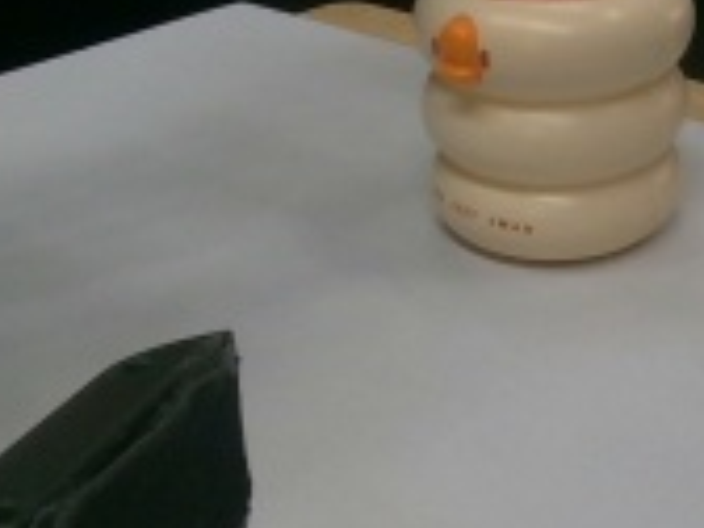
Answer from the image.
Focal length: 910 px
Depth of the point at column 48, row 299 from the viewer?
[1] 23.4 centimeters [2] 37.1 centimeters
2
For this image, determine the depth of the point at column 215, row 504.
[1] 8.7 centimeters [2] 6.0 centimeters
1
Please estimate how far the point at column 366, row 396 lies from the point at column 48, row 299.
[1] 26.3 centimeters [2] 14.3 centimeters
2
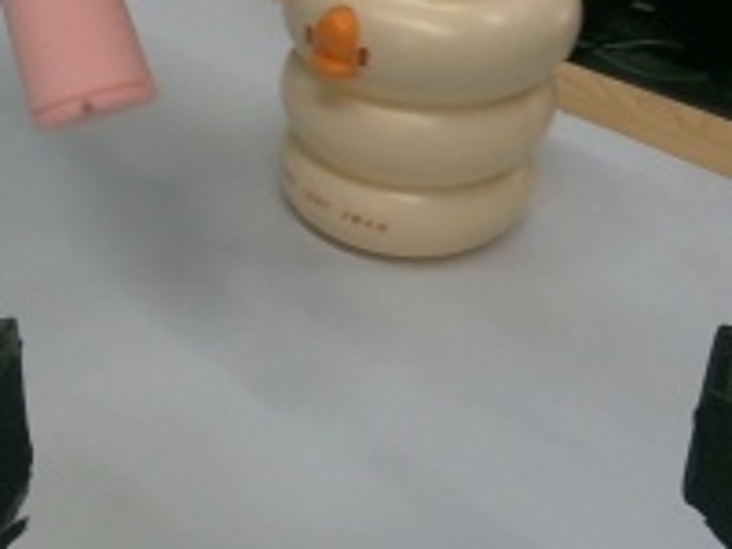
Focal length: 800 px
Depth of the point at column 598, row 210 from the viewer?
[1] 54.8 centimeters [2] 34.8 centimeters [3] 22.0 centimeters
2
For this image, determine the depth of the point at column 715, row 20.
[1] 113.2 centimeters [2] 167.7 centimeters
2
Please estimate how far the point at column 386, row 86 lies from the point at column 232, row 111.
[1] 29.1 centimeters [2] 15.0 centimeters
2
